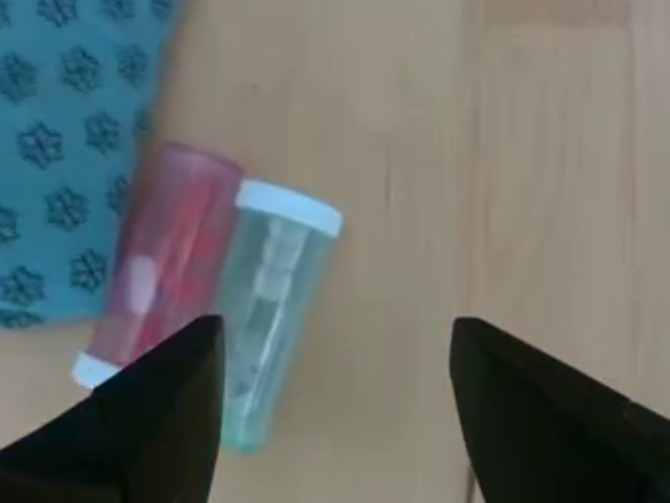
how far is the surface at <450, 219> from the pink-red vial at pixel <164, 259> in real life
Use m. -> 0.080 m.
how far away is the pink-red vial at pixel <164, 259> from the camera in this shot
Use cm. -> 15.5 cm.
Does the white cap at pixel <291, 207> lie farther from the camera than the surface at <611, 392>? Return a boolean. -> True
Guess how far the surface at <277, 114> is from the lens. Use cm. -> 18.2 cm.
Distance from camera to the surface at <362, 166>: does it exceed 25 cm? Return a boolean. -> False
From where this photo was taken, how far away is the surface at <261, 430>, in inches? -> 6.5 in.
